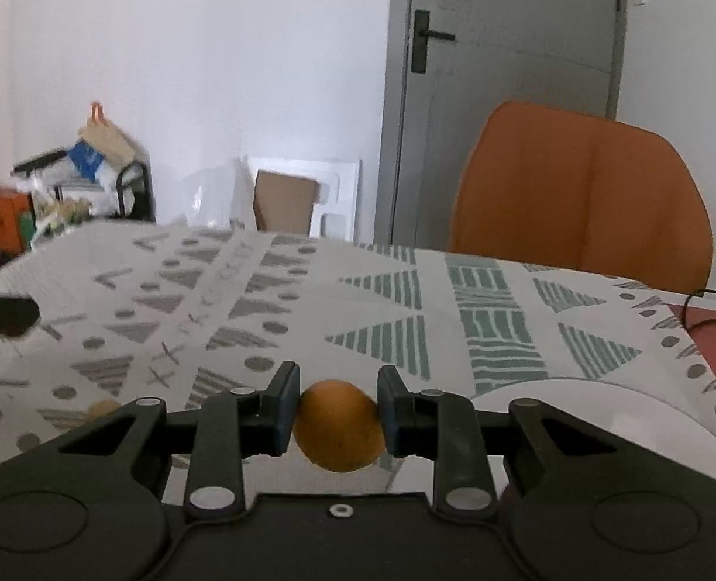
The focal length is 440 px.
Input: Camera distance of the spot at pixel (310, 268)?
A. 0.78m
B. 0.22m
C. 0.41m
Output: C.
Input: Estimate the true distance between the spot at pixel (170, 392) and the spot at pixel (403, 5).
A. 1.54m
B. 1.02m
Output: A.
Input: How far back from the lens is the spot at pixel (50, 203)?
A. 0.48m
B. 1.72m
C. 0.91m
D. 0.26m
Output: B.
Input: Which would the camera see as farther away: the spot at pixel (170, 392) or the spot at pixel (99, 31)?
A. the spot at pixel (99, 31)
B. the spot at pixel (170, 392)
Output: A.
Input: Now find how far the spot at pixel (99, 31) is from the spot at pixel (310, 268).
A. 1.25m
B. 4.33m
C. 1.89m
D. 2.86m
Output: C.
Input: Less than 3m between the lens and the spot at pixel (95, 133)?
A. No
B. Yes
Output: B.
